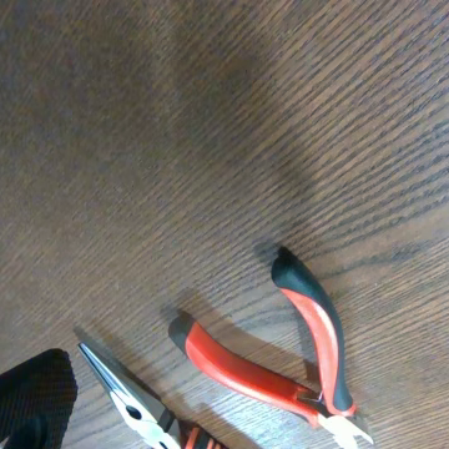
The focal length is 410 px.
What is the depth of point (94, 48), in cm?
13.9
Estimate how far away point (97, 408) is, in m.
0.234
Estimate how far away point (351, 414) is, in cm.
18.4
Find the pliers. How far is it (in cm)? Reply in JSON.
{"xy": [149, 417], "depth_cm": 20.7}
